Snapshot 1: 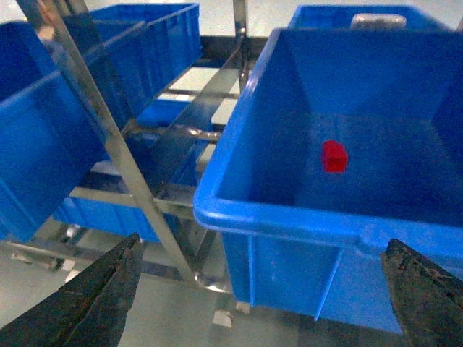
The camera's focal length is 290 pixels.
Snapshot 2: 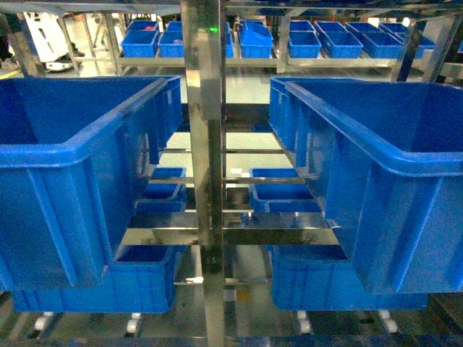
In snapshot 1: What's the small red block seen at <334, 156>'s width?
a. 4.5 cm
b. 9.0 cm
a
